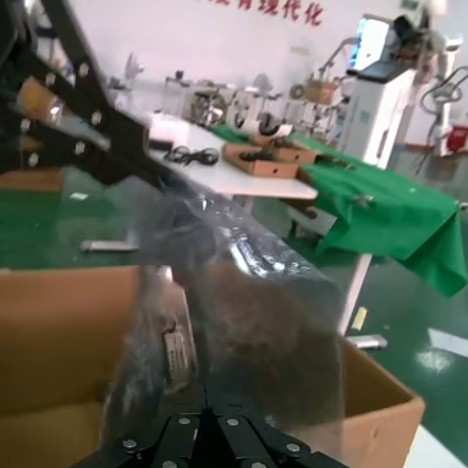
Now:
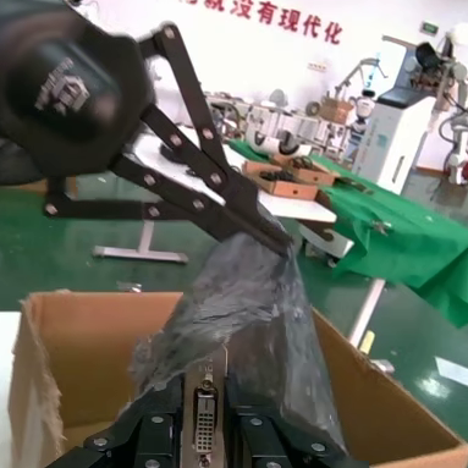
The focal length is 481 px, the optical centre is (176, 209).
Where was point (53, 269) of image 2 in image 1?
[40, 266]
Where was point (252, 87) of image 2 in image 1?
[235, 73]
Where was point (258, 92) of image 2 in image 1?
[242, 78]
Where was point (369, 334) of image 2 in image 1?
[361, 310]
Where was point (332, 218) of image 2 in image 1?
[314, 194]
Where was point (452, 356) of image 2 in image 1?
[445, 326]
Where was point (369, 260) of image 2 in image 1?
[353, 235]
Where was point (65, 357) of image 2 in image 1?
[12, 340]
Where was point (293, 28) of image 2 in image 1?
[273, 12]
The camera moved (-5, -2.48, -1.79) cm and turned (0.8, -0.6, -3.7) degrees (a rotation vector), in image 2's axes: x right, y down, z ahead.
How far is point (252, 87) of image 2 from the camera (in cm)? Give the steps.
Match in image 1: (235, 73)
Lens distortion: small
Corrected for the turn = (235, 73) rotated by (-0.8, 0.6, 3.7) degrees = (248, 84)
Disparity in x = 248 - 252 = -4 px, too small to triangulate
Depth: about 706.6 cm
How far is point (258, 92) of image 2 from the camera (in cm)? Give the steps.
Match in image 1: (242, 78)
Lens distortion: small
Corrected for the turn = (242, 78) rotated by (-0.8, 0.6, 3.7) degrees = (255, 90)
Disparity in x = 255 - 258 = -3 px, too small to triangulate
Depth: about 711.1 cm
